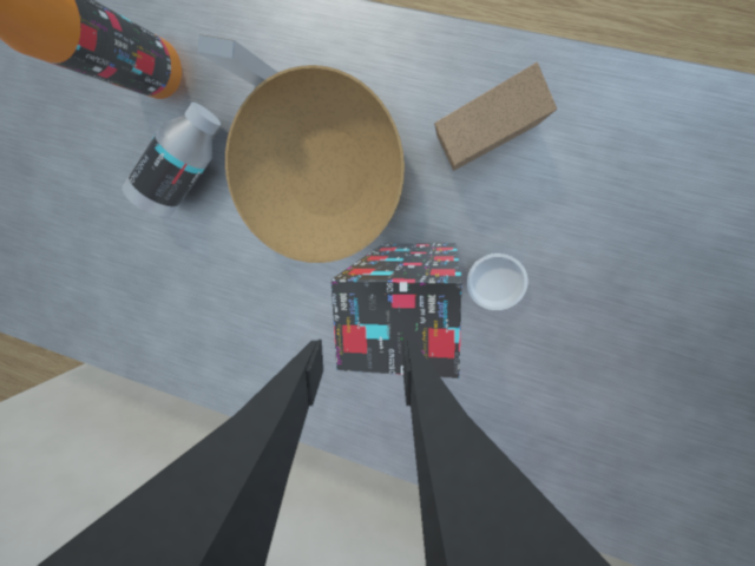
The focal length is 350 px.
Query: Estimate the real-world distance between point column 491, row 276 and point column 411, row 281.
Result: 18.7 centimetres
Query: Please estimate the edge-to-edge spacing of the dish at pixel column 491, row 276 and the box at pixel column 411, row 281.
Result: 1.2 centimetres
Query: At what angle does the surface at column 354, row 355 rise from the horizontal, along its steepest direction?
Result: 0 deg
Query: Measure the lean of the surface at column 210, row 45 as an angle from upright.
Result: 90 deg
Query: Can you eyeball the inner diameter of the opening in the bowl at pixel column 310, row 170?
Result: 17.2 centimetres
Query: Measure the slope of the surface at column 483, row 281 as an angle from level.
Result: 0 deg
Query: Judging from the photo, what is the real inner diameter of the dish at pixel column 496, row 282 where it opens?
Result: 5.2 centimetres
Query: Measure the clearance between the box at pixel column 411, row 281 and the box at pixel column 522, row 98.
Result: 7.1 centimetres
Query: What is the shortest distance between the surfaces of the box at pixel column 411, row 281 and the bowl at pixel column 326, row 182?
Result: 0.7 centimetres
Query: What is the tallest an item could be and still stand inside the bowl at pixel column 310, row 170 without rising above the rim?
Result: 4.4 centimetres
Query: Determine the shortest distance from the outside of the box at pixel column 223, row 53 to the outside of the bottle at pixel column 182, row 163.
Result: 5.0 centimetres
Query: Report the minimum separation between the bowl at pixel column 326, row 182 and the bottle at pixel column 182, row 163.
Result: 3.1 centimetres
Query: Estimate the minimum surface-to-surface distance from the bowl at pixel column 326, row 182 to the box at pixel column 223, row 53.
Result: 0.7 centimetres
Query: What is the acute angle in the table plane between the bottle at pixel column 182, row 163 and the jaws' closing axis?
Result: 45 deg
